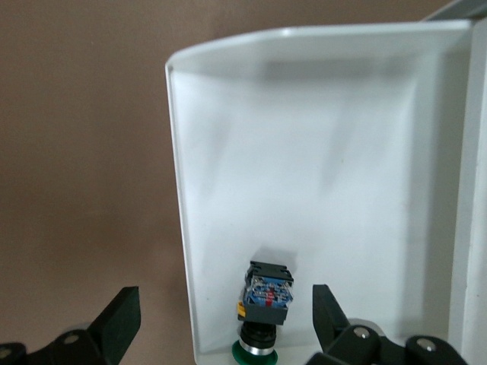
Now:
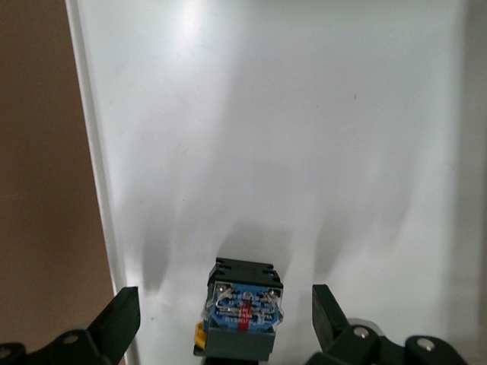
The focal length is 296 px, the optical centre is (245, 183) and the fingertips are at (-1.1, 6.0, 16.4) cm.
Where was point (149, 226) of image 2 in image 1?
[209, 240]
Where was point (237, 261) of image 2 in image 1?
[264, 264]
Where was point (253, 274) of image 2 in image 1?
[274, 272]
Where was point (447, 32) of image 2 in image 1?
[402, 121]
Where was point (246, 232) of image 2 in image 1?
[270, 246]
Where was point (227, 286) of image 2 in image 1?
[260, 279]
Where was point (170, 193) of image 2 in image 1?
[222, 220]
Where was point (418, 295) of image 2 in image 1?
[382, 287]
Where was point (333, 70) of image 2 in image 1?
[328, 144]
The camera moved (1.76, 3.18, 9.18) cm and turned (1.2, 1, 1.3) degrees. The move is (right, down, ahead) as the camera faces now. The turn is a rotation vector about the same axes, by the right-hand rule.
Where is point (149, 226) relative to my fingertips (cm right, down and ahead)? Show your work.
In image 1: (209, 240)
Lens distortion: small
Without the rotation = (209, 240) rotated by (-1.2, -1, -1.3) degrees = (205, 247)
Parallax in x = 205 - 149 = 56 px
Pixels from centre = 205 - 245 = -40 px
Depth = (focal length * move right - pixels from centre * move ahead) / parallax = (296 * 1.76 - (-40) * 9.18) / 56 = (520.96 - (-367.2)) / 56 = 888.16 / 56 = 15.9 cm
Right of the camera = (x - centre x) * depth / focal length = (149 - 245) * 15.9 / 296 = -5.2 cm
Down from the camera = (y - centre y) * depth / focal length = (226 - 183) * 15.9 / 296 = 2.3 cm
From the fingertips = (right, down, depth) - fingertips = (-5.2, 2.3, 15.9) - (-1.1, 6.0, 16.4) = (-4.1, -3.7, -0.5) cm
Is that point where the fingertips would close? no
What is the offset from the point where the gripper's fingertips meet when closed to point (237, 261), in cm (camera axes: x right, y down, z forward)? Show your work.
In image 1: (264, 264)
Lens distortion: small
Without the rotation = (264, 264) rotated by (-1.2, -1, -1.3) degrees = (261, 270)
Parallax in x = 261 - 237 = 24 px
Pixels from centre = 261 - 245 = 16 px
Depth = (focal length * move right - pixels from centre * move ahead) / parallax = (296 * 1.76 - 16 * 9.18) / 24 = (520.96 - 146.88) / 24 = 374.08 / 24 = 15.6 cm
Right of the camera = (x - centre x) * depth / focal length = (237 - 245) * 15.6 / 296 = -0.4 cm
Down from the camera = (y - centre y) * depth / focal length = (261 - 183) * 15.6 / 296 = 4.1 cm
From the fingertips = (right, down, depth) - fingertips = (-0.4, 4.1, 15.6) - (-1.1, 6.0, 16.4) = (0.7, -1.9, -0.8) cm
Is that point where the fingertips would close? no
